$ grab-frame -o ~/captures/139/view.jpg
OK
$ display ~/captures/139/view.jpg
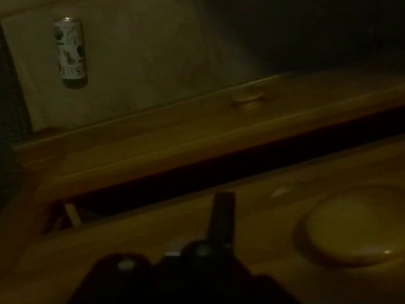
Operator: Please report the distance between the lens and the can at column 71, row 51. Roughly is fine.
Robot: approximately 738 millimetres
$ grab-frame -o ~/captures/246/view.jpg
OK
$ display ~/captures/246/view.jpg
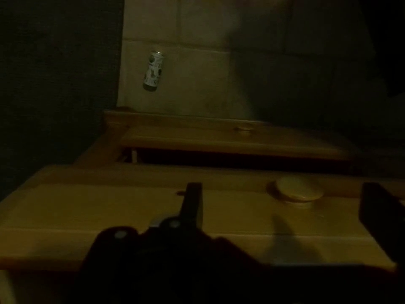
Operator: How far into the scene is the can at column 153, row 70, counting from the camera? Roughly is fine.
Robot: approximately 845 millimetres
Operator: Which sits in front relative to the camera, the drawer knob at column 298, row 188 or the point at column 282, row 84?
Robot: the drawer knob at column 298, row 188
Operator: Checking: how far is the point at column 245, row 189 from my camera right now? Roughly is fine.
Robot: approximately 298 millimetres
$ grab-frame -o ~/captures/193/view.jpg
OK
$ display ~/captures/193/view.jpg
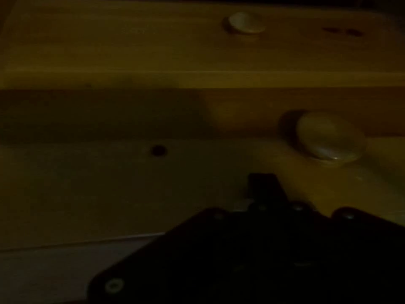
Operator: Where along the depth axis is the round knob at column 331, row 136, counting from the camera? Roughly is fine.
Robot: approximately 231 millimetres
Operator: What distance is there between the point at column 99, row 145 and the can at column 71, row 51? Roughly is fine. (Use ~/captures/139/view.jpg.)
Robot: approximately 193 millimetres
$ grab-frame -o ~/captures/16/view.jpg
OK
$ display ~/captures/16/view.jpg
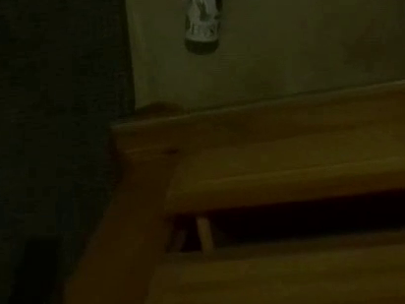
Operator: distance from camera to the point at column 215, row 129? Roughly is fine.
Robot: approximately 706 millimetres
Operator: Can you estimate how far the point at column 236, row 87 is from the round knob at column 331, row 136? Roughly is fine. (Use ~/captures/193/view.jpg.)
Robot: approximately 107 millimetres
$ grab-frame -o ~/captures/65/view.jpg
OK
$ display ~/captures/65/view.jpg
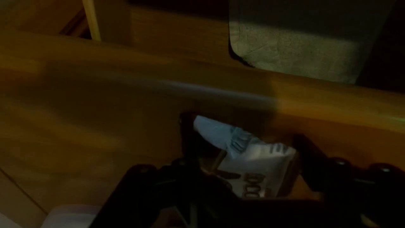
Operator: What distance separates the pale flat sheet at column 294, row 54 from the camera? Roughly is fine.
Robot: approximately 368 millimetres
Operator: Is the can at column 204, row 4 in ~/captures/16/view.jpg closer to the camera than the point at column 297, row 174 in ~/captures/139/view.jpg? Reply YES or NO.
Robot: NO
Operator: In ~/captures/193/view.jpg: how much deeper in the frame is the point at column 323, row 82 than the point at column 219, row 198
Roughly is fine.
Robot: approximately 123 millimetres
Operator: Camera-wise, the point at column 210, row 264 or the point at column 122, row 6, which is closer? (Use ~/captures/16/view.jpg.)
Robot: the point at column 210, row 264
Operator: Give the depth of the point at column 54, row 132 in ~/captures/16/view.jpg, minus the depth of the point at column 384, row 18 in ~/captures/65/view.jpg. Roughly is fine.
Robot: 564 millimetres
